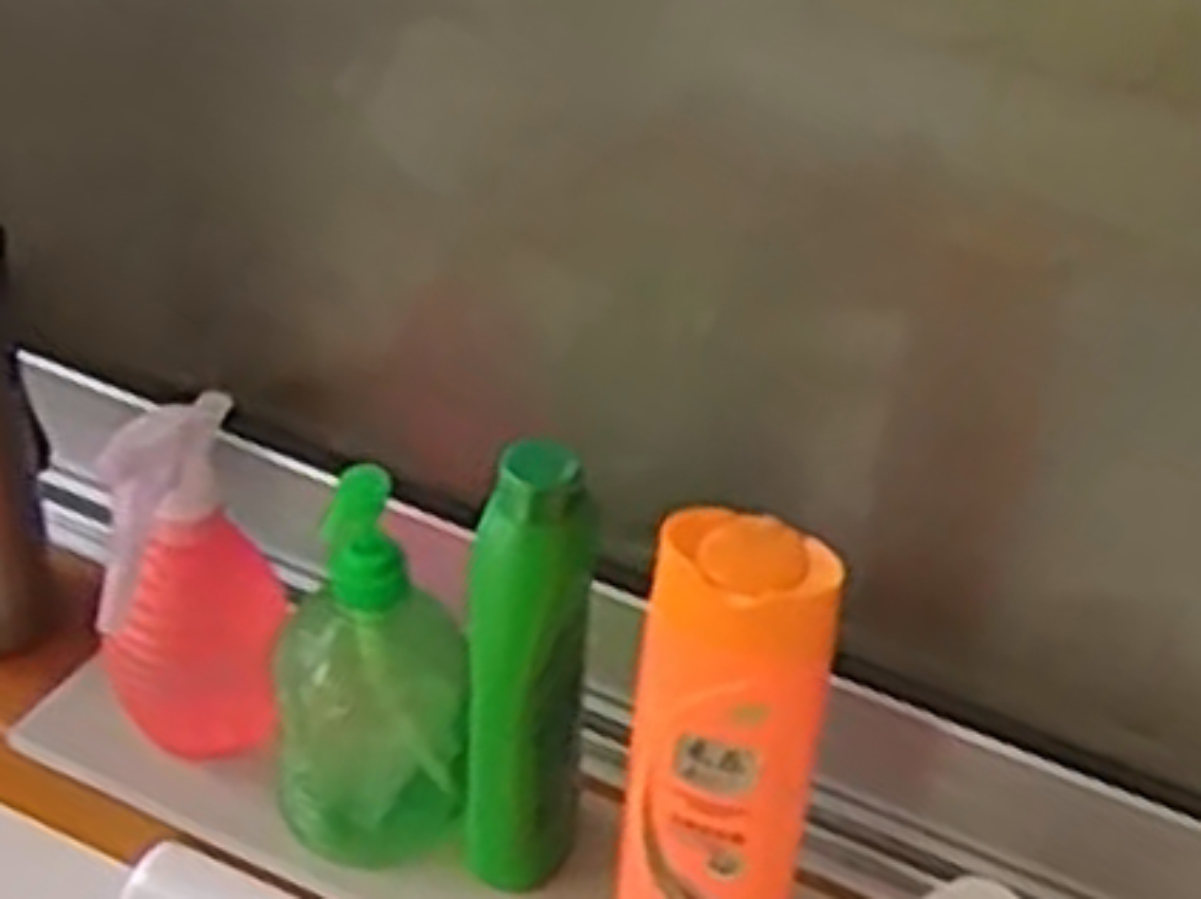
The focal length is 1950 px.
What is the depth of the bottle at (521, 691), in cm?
76.6
